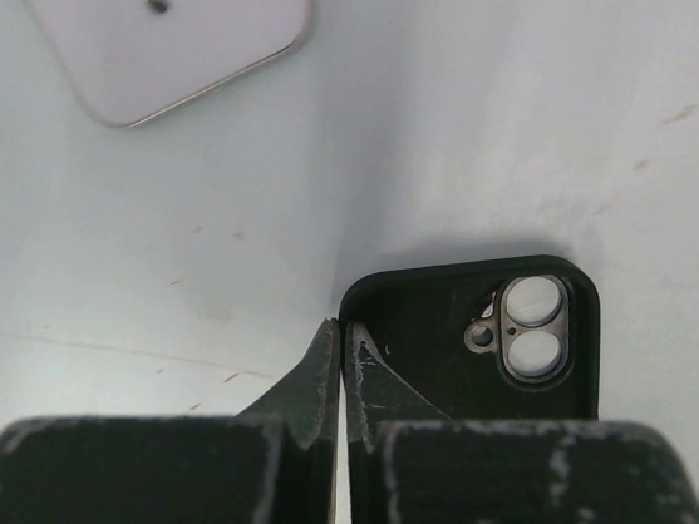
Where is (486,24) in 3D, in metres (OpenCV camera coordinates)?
(0.036, -0.063, 0.129)

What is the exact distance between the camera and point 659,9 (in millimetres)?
125

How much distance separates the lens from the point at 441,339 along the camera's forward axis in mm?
151

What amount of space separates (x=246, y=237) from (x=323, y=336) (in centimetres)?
4.3

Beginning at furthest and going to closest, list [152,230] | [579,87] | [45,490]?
1. [152,230]
2. [579,87]
3. [45,490]

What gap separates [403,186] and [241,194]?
0.160 feet

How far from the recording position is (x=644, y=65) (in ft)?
0.42

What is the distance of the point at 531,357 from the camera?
15.3cm

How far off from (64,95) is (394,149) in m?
0.10

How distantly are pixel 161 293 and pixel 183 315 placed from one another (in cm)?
1.0

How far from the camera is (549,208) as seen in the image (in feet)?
0.47

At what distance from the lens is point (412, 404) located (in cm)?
8.6

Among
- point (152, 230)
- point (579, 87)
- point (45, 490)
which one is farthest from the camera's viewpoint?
point (152, 230)

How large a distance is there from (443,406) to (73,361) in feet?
0.43

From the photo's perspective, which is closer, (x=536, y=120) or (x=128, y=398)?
(x=536, y=120)

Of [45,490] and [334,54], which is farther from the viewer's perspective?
[334,54]

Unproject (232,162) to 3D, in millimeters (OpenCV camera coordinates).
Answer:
(-35, -30, 146)

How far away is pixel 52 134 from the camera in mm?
149

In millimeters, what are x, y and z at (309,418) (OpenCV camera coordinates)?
(-7, 25, 78)

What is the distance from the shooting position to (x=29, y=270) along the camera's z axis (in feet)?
0.53

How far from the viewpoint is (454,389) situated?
155 millimetres

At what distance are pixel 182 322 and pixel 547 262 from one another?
118 millimetres

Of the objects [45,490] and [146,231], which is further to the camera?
[146,231]
